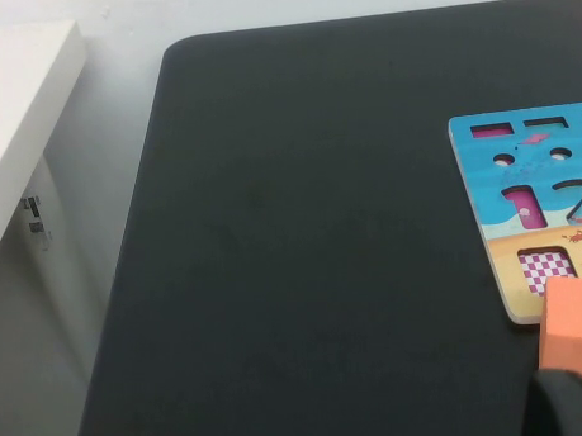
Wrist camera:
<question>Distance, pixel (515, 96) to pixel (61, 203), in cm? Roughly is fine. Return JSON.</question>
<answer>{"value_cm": 41}</answer>
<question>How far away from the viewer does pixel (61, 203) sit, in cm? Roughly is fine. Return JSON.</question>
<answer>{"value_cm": 70}</answer>
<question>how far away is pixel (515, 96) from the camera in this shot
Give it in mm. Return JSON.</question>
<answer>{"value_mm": 525}</answer>
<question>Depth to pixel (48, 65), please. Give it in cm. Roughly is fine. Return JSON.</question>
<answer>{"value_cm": 59}</answer>
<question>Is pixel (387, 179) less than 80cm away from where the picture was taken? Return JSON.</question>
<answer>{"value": true}</answer>
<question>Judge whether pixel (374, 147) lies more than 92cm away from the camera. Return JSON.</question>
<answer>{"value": false}</answer>
